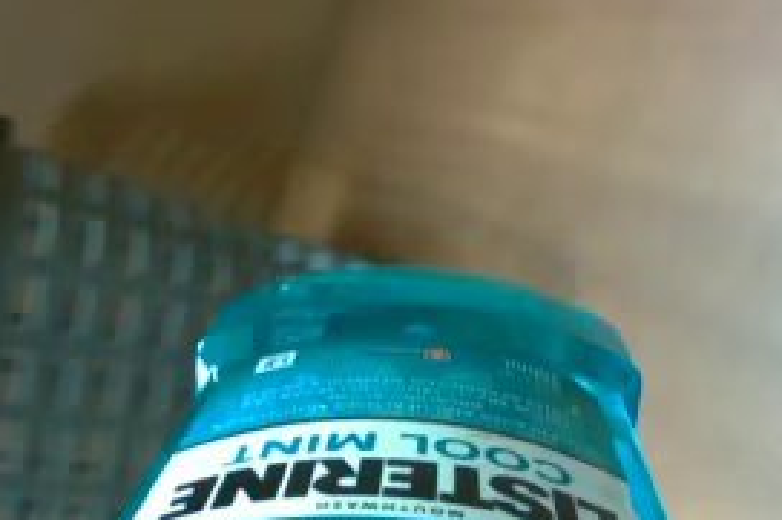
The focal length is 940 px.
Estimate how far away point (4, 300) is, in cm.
42.7
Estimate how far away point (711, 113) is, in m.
0.38
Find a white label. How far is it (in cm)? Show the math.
Position in the image: (426, 472)
Opposite edges: (158, 475), (634, 508)
Span in pixels = sqrt((634 - 158)^2 + (508 - 475)^2) = 477 px
Actual span ≈ 4.6 cm
Depth = focal length * actual span / span in pixels = 940 * 4.6 / 477 = 9.1 cm
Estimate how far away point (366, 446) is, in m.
0.09
